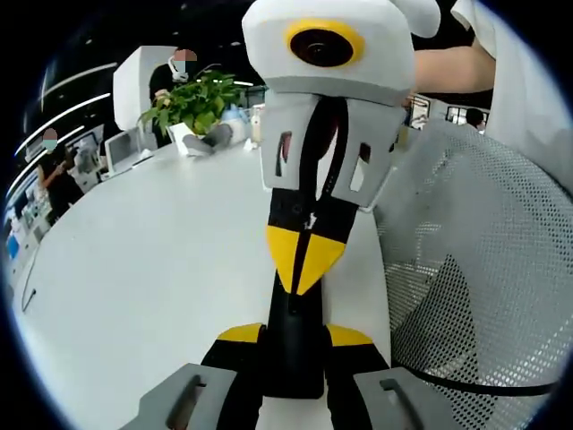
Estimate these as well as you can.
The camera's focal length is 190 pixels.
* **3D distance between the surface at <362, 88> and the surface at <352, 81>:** 0.007 m.
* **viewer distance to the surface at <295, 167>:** 0.095 m.
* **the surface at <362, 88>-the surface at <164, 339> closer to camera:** The surface at <362, 88>.
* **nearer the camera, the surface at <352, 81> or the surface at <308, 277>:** The surface at <352, 81>.
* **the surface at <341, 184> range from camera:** 0.092 m.
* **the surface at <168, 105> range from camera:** 0.410 m.
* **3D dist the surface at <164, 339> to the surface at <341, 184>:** 0.169 m.
